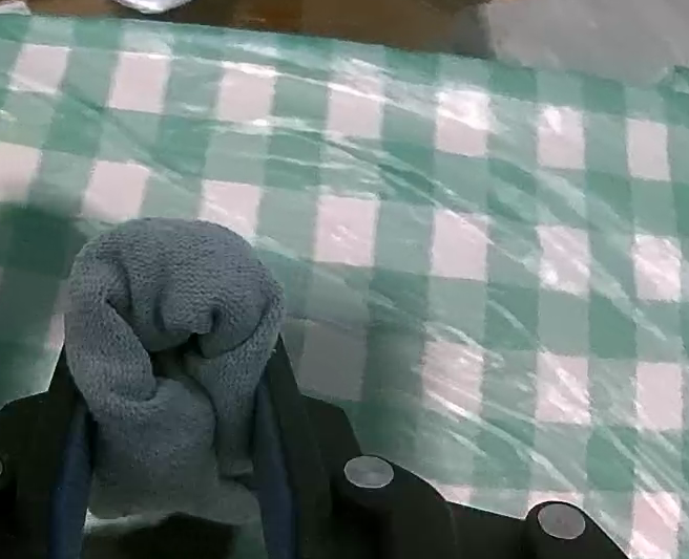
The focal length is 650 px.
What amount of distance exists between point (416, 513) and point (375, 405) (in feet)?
0.726

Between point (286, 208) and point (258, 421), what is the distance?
225 mm

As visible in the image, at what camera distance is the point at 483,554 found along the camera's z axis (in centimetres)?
7.9

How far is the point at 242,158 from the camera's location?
12.79 inches

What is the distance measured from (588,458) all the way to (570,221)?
0.123m

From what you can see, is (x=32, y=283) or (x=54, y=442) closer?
(x=54, y=442)

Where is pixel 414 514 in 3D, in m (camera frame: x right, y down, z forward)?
(0.010, 0.029, 0.078)

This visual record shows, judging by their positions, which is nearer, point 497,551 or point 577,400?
point 497,551

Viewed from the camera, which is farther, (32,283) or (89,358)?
(32,283)

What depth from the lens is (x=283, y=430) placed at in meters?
0.094

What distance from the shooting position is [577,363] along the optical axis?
315 mm

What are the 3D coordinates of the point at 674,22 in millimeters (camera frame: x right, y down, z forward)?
(589, -395, 940)

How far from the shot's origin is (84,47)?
12.77 inches

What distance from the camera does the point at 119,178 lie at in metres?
0.311

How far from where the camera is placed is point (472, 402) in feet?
0.995

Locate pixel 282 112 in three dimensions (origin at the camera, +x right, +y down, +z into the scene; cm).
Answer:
(-3.2, -8.8, 33.2)

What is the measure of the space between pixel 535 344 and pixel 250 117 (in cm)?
18.8

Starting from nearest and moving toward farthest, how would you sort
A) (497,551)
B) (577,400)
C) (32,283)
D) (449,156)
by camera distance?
(497,551), (32,283), (577,400), (449,156)

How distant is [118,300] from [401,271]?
0.756 ft

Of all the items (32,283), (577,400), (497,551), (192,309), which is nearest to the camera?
(497,551)

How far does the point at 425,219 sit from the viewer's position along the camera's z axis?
329mm

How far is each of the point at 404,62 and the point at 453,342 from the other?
15.1 cm

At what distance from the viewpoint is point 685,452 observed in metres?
0.300
